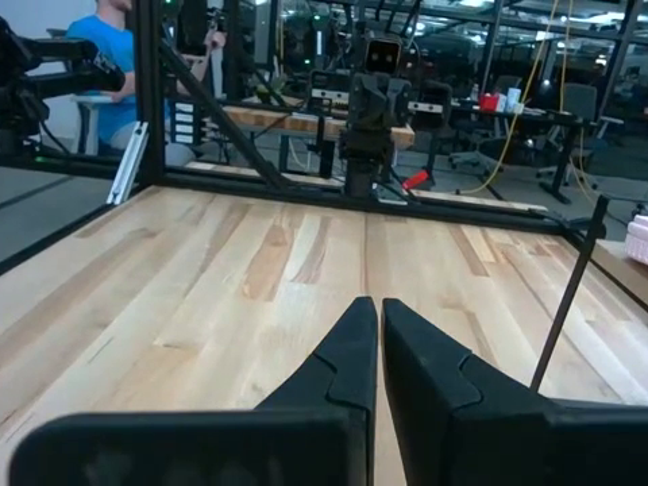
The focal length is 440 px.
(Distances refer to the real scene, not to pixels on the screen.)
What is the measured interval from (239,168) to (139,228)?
32.2cm

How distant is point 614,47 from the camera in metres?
3.97

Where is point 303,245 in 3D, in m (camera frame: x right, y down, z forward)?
(-0.027, 0.003, 0.604)

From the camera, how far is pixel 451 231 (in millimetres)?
717

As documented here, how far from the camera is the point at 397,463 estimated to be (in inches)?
11.22

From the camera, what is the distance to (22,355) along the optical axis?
1.149ft

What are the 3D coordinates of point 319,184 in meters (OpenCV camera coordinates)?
(-0.008, -0.110, 0.830)

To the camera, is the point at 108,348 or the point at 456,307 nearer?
the point at 108,348

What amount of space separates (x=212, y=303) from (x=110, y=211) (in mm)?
301

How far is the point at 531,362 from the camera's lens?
0.40 meters

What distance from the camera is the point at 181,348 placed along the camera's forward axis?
37.7 cm

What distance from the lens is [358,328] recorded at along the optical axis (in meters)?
0.09

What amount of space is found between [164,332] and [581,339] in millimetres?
415

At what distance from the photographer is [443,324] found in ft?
1.48

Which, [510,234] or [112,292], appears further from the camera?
[510,234]

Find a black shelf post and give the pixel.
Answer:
(570, 292)

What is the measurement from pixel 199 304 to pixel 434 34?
448.3 centimetres

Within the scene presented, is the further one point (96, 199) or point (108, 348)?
point (96, 199)
